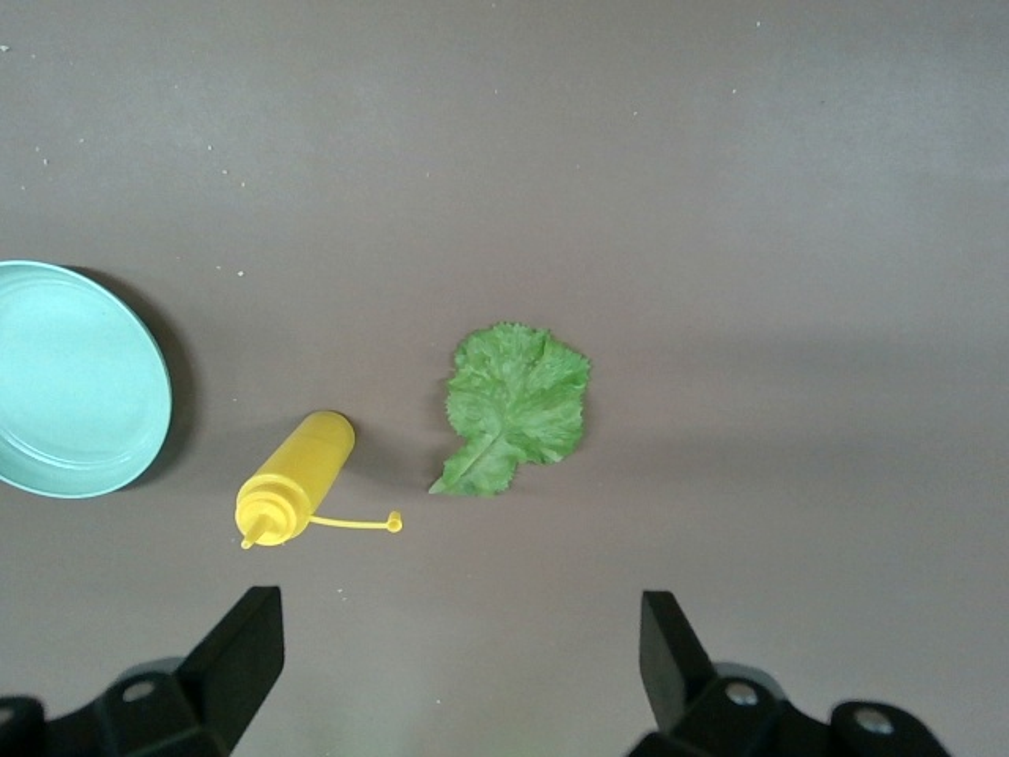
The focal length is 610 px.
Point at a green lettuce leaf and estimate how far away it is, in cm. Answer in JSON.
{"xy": [516, 387], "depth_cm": 49.5}
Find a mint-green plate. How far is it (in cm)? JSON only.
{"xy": [85, 387], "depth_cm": 51.0}
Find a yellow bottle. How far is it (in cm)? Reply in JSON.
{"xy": [281, 495], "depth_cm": 37.7}
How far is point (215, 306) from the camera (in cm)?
49.4
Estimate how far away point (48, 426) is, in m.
0.520
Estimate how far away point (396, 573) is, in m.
0.559
